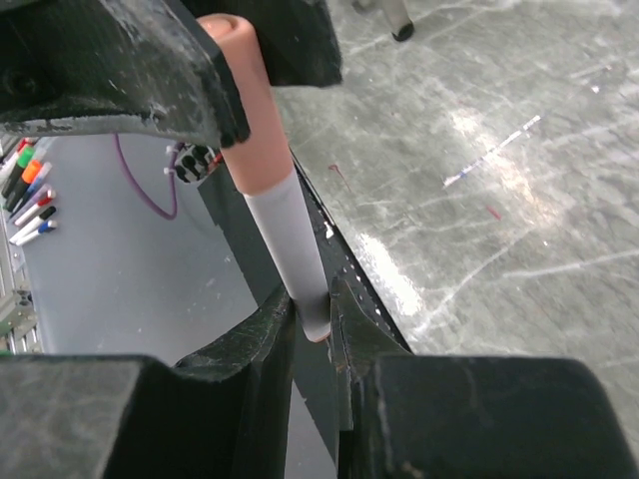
| point <512, 331> depth estimate | 32 centimetres |
| point <64, 308> behind point <553, 34> (depth) | 25 centimetres |
| camera-to-point <482, 259> distance | 34 centimetres |
